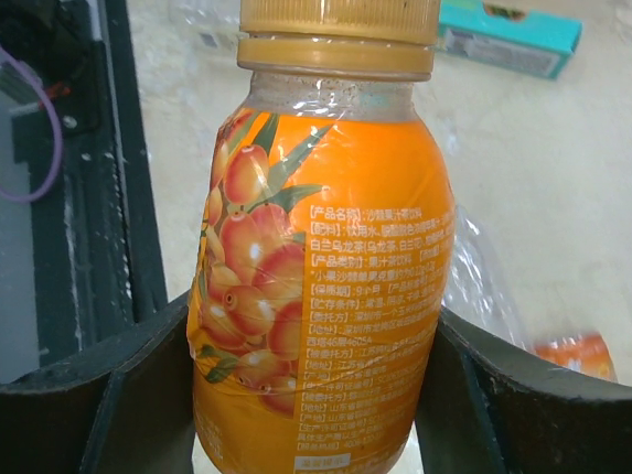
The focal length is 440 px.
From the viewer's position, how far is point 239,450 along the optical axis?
9.5 cm

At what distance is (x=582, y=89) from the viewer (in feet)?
1.58

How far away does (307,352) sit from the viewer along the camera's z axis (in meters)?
0.08

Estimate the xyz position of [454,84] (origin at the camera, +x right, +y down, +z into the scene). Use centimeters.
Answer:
(16.0, -17.5, 50.0)

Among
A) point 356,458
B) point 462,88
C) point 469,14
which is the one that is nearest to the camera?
point 356,458

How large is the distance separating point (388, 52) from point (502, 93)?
477 mm

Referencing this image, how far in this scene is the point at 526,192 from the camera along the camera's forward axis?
0.46m

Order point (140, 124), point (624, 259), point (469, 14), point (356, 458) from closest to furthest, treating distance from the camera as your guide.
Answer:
point (356, 458), point (624, 259), point (469, 14), point (140, 124)

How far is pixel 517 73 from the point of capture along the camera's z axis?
49.5 centimetres

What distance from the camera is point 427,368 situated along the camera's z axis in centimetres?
10.9

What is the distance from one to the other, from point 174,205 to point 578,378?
483 millimetres

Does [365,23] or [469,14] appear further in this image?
[469,14]

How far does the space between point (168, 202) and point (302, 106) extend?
1.498 ft

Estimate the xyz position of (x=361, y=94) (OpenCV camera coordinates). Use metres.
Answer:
(0.008, -0.026, 0.081)

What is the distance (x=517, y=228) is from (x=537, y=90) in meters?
0.16

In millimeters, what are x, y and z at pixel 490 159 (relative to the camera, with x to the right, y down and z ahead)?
(190, -85, 475)

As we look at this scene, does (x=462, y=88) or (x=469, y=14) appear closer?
(x=469, y=14)

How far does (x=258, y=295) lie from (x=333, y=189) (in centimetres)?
2.4

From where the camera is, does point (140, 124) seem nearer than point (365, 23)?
No

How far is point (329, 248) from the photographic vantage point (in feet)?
0.26

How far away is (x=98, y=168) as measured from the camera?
52.1 cm

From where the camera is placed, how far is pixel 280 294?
3.14 inches

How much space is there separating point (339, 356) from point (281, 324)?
0.01 metres
